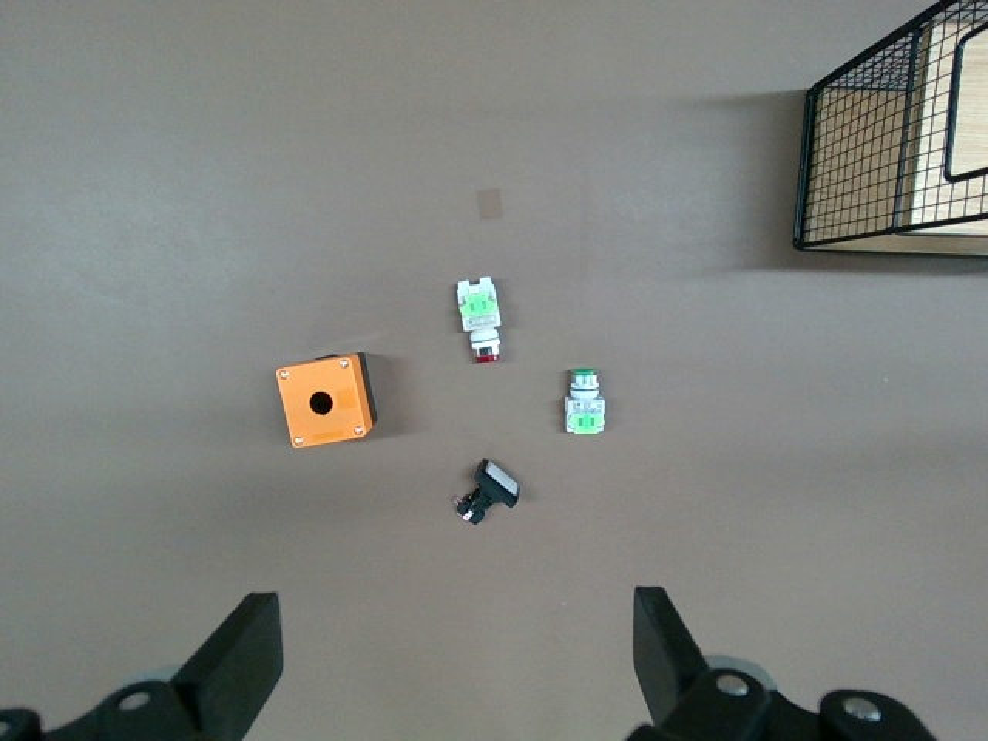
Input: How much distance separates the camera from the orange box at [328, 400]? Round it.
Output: 56cm
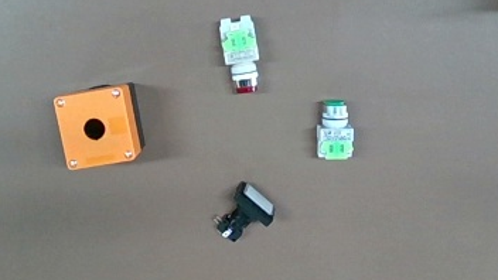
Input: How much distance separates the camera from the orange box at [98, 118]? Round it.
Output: 55cm
